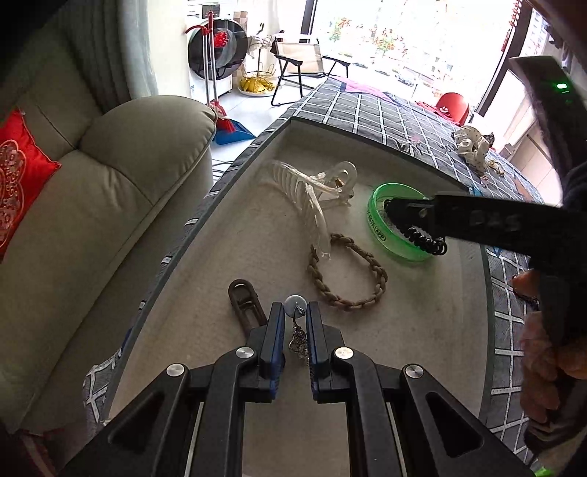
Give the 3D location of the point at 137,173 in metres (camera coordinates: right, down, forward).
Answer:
(-0.274, -0.119, 0.318)

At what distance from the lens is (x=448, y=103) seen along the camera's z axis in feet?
4.210

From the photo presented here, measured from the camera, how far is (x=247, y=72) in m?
1.623

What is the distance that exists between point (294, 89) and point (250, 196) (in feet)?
6.467

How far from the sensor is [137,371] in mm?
85

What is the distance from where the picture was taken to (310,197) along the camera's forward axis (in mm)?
149

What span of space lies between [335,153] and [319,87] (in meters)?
0.289

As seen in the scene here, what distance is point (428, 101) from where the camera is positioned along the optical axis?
63.20 inches

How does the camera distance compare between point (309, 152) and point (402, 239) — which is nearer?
point (402, 239)

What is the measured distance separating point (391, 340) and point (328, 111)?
32.2 centimetres

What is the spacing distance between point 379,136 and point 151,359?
0.351m

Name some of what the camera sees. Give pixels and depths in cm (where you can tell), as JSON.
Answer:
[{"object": "silver drop earring", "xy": [298, 330], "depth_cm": 12.4}, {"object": "beige tray", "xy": [206, 289], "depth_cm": 13.4}, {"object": "beige sofa", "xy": [91, 205]}, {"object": "braided rope bracelet", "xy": [349, 275]}, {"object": "brown clip", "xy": [243, 304], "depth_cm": 12.9}, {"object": "green bangle", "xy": [378, 227]}]

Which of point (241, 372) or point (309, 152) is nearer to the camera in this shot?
point (241, 372)

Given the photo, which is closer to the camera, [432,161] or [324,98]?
[432,161]

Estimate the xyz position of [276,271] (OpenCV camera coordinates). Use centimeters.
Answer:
(-1.1, 2.2, 14.8)

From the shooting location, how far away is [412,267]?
162 millimetres

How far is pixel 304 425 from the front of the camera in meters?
0.096

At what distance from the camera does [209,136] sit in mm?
407
